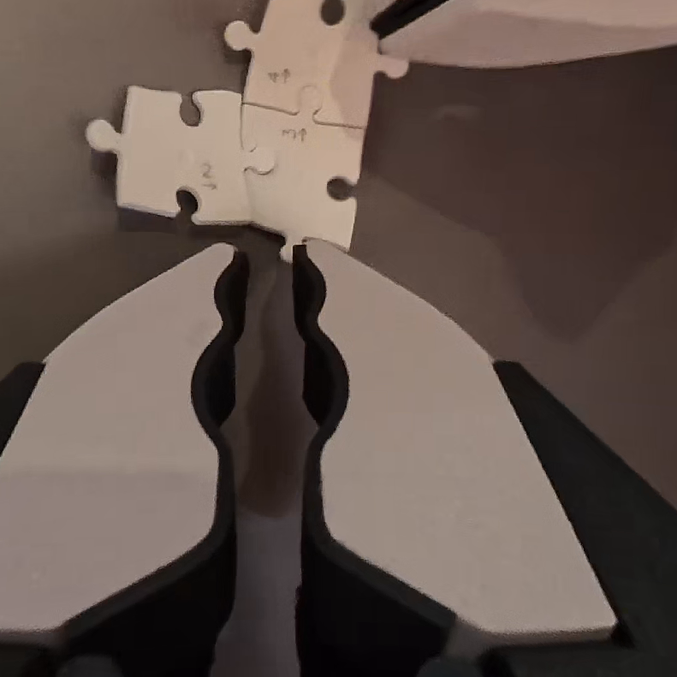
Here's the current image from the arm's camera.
in the picture how much farther away the surface at (x=387, y=4) is than the surface at (x=322, y=325)
Answer in cm.
By about 2.2 centimeters.
What's the straight distance from the surface at (x=258, y=650) over to the surface at (x=343, y=187), in cm?
Around 10.3 centimeters, point to point.
How much distance lies between the surface at (x=322, y=325) and the surface at (x=459, y=644), point to point, in cm?
4.9 centimeters
